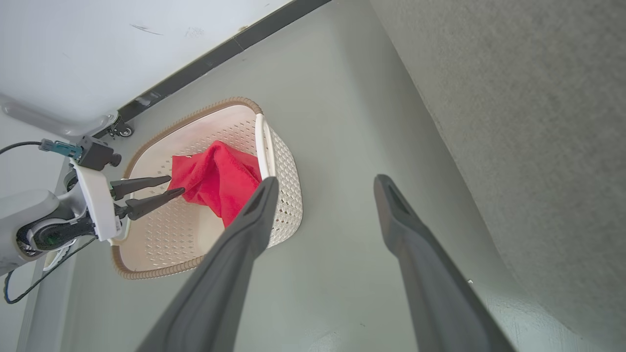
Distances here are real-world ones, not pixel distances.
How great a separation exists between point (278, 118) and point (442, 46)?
0.45 meters

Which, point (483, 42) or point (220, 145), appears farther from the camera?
point (220, 145)

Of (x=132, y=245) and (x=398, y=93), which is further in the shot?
(x=398, y=93)

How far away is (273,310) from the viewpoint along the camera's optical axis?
0.41 metres

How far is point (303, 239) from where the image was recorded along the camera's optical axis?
43.9 centimetres

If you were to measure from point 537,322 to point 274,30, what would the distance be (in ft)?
2.45

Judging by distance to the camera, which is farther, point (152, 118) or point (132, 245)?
point (152, 118)

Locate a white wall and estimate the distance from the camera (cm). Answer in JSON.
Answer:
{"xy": [98, 49], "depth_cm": 52.6}

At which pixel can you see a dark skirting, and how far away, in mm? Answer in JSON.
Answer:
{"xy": [215, 56], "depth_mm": 627}

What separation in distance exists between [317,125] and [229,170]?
0.23 meters

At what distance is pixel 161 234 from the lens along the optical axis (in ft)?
1.45

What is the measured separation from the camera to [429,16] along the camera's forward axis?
0.15 metres

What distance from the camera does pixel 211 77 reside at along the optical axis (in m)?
0.67

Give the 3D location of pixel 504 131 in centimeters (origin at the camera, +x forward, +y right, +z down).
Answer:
(12.5, 10.0, -2.2)

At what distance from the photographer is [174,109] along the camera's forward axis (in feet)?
2.23

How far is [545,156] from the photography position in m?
0.11

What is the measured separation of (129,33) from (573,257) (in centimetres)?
76.5

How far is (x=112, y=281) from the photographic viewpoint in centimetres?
59.0

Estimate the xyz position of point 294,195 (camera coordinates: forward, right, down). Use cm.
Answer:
(40.1, -3.3, 3.6)
